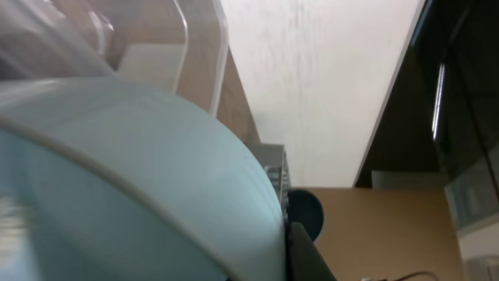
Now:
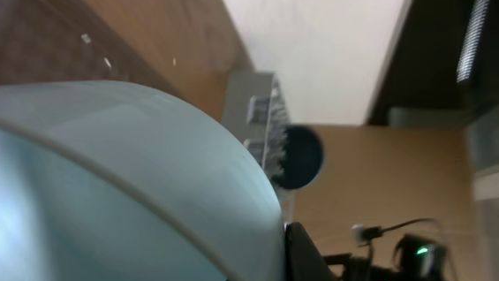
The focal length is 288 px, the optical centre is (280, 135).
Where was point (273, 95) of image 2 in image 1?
[282, 164]
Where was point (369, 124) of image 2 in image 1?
[356, 186]
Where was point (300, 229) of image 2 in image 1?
on the gripper
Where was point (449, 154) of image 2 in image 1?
[433, 213]
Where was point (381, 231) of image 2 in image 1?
out of view
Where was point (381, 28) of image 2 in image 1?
[369, 108]
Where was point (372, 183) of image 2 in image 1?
[365, 243]
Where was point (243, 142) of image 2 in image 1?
hidden
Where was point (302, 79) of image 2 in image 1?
[301, 147]
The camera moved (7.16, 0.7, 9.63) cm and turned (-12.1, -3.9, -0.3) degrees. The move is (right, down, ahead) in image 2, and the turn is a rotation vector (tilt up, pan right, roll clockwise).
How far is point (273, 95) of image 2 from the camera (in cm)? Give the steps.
Same point in image 1: (282, 164)
Lens distortion: small
Corrected for the turn = (282, 164) rotated by (12.1, 3.9, 0.3) degrees = (302, 103)
Shift in x = 302 - 273 = 29 px
Pixels from centre = 302 - 280 = 22 px
Depth = (focal length · move right - pixels from centre · move ahead) / shift = (288 · 7.16 - 22 · 9.63) / 29 = (2062.08 - 211.86) / 29 = 1850.22 / 29 = 63.8 cm
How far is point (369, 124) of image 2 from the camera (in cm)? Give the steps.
Same point in image 1: (356, 186)
Lens distortion: small
Corrected for the turn = (356, 186) rotated by (12.1, 3.9, 0.3) degrees = (376, 125)
Shift in x = 376 - 369 = 7 px, too small to triangulate
Depth ≈ 122.0 cm
